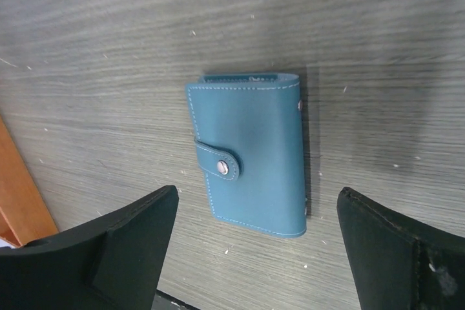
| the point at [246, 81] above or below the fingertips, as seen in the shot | above |
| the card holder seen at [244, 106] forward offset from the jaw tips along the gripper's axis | 4.2 cm |
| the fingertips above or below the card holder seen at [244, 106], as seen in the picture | below |
